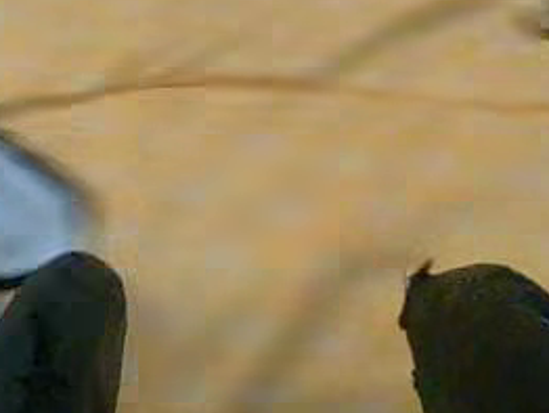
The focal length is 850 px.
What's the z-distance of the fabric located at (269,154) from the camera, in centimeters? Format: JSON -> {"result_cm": 25.4}
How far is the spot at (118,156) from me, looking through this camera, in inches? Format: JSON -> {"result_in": 10.1}
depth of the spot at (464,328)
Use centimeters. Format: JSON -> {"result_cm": 9.0}
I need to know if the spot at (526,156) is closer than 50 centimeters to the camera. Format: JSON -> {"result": true}
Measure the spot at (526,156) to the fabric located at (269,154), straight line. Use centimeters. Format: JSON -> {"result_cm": 7.7}
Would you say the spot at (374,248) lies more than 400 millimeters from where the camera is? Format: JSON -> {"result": false}
